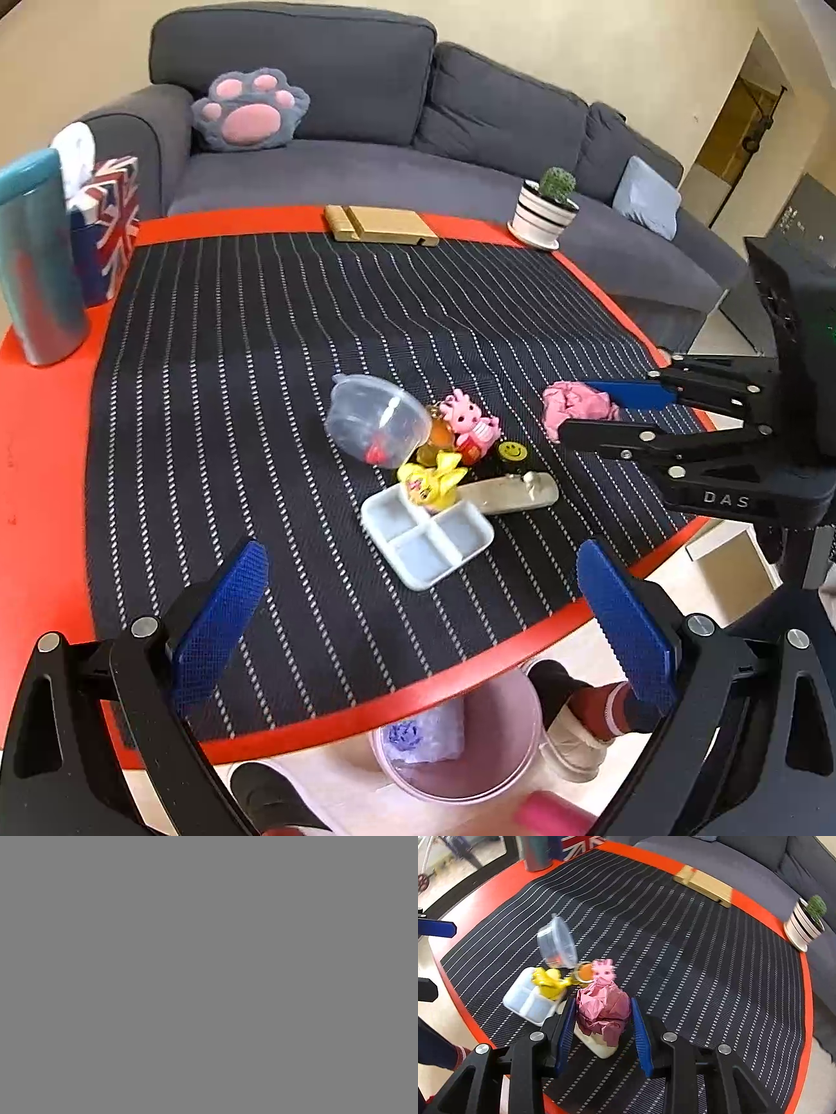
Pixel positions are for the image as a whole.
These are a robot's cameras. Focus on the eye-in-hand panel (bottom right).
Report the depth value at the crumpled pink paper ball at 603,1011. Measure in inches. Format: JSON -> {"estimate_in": 4.3}
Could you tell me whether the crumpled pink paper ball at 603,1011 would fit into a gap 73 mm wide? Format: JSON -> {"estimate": true}
